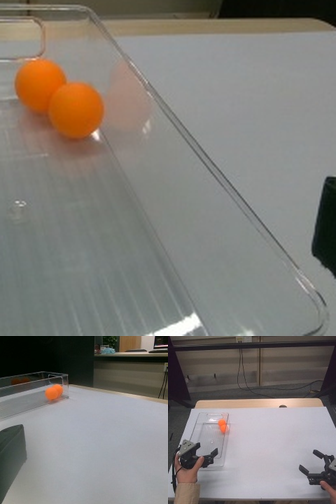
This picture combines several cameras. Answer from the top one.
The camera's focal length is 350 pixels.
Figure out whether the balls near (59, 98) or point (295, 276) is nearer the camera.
point (295, 276)
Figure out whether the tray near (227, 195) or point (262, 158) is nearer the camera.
tray near (227, 195)
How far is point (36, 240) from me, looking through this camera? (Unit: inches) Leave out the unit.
7.6
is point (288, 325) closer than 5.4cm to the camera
no
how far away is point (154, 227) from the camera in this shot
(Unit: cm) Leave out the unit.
22.3
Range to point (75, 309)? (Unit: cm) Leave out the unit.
17.3
